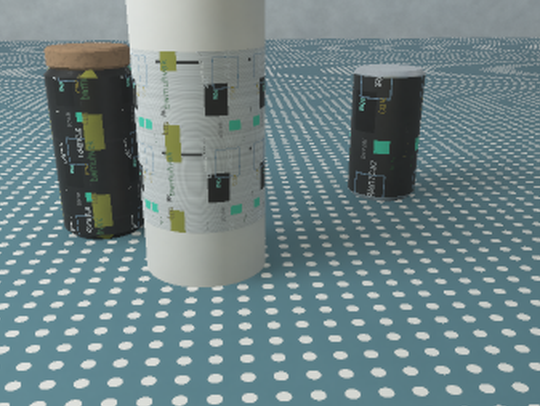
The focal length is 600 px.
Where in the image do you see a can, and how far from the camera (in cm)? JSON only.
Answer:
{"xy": [385, 130], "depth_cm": 55.3}

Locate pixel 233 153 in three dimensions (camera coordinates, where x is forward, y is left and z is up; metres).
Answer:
(0.382, 0.024, 0.031)

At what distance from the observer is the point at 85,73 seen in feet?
1.45

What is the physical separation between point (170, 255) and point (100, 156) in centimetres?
11.1

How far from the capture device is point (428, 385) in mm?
302

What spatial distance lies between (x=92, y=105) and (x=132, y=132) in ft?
0.13

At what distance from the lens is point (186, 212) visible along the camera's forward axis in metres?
0.39

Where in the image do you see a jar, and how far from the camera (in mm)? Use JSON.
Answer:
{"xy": [95, 138], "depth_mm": 453}

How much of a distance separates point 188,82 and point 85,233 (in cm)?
18.2

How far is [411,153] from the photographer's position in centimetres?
56.8

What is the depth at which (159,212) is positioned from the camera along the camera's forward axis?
39.7cm

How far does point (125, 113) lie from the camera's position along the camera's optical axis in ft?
1.52

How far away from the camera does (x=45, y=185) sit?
0.63 m

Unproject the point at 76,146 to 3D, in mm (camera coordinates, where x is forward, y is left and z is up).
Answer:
(455, 148, 43)

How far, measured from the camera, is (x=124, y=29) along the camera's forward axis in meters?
2.61

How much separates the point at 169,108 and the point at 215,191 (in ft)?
0.20
